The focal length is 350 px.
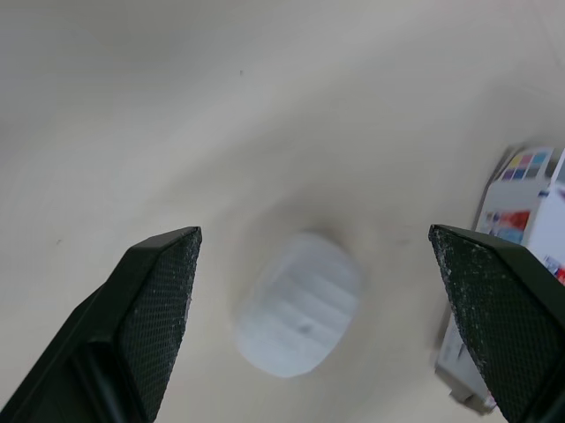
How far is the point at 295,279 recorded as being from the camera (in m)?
0.146

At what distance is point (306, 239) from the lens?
14.8cm

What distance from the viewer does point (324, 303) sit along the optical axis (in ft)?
0.481

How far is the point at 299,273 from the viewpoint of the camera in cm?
14.6

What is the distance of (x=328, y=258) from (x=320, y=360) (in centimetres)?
4.3

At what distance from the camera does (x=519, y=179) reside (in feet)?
0.530

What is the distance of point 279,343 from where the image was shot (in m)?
0.143

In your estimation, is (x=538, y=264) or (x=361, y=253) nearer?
(x=538, y=264)

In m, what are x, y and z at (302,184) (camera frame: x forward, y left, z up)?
(0.149, -0.008, 0.012)

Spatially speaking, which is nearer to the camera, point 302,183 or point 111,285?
point 111,285

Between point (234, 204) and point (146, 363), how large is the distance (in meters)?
0.088

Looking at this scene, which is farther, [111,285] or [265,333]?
[265,333]

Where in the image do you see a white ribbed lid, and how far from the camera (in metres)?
(300, 304), 0.145 metres

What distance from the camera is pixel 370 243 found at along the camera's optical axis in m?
0.151

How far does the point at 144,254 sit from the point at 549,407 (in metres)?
0.082

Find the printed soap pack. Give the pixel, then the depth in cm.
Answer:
[501, 208], 16.2 cm

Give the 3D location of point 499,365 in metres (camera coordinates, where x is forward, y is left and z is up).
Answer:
(0.071, -0.045, -0.032)

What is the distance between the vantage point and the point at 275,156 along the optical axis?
0.487ft
